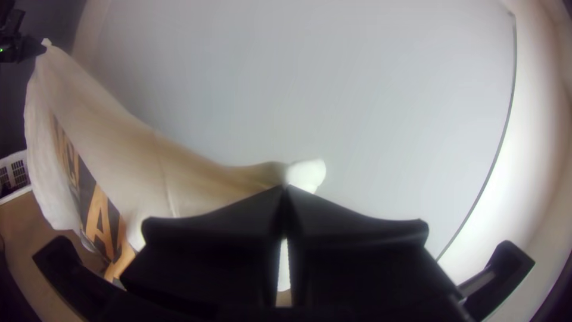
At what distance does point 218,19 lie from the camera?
0.380 m

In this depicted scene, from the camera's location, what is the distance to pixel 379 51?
391 millimetres

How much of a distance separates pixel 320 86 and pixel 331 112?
0.061 metres

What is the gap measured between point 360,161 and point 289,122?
0.186 metres

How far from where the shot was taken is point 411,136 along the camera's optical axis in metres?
0.432

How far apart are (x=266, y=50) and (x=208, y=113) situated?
185 mm

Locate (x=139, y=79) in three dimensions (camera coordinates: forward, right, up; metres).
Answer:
(0.408, -0.374, 0.145)

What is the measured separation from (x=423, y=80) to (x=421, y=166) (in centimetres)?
21.9

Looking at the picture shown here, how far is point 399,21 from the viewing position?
37.1 cm

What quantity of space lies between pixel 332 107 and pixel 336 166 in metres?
0.131

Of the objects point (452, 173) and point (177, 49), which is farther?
point (452, 173)

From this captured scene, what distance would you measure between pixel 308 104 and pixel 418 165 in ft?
1.086

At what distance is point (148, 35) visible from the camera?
1.259 ft

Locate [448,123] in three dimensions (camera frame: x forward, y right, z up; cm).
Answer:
(42.3, 43.7, 3.5)

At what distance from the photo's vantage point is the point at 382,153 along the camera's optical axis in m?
0.442

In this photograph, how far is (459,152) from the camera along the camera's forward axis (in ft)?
1.457

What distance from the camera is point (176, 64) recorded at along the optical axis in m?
0.405

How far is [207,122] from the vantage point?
1.418 ft

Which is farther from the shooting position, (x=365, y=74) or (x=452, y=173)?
(x=452, y=173)

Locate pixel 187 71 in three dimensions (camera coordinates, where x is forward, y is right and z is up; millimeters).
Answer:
(411, -224, 147)
